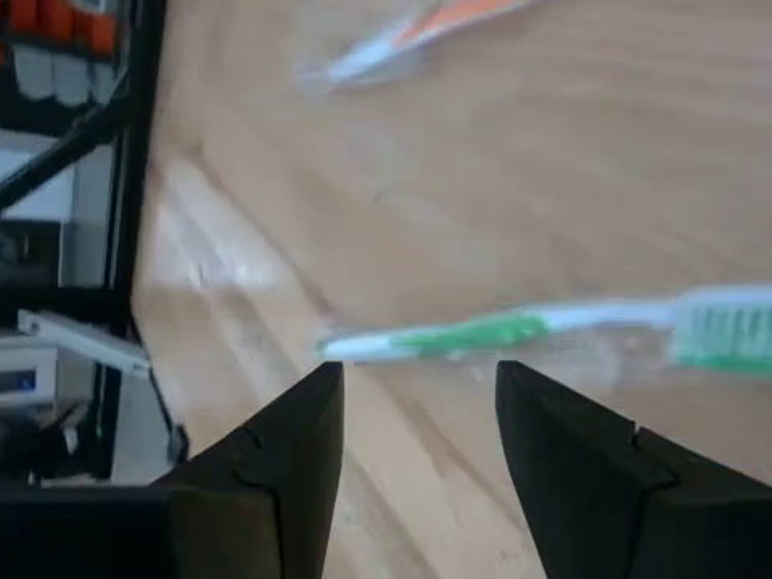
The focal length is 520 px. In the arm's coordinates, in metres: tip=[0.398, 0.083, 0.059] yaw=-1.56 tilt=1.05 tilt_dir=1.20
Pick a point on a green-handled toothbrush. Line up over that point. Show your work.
Green-handled toothbrush: pixel (509, 330)
Going straight down, the gripper lands at: (584, 359)
Error right in the image ≈ -0.024 m
Error up in the image ≈ 0.005 m
Image right, in the arm's axes = (cos(yaw), sin(yaw)) = (cos(-1.56), sin(-1.56)) = (0.011, -1.000)
Image up, in the arm's axes = (-sin(yaw), cos(yaw)) = (1.000, 0.011)
Move = error right × image right + error up × image up = -0.024 × (0.011, -1.000) + 0.005 × (1.000, 0.011) = (0.005, 0.024) m
Target = tip + move = (0.398, 0.083) + (0.005, 0.024) = (0.403, 0.107) m
Distance to move = √(0.005² + 0.024²) = 0.025 m
Lined up already (within 0.02 m)? 0.025 ≥ 0.02, so no
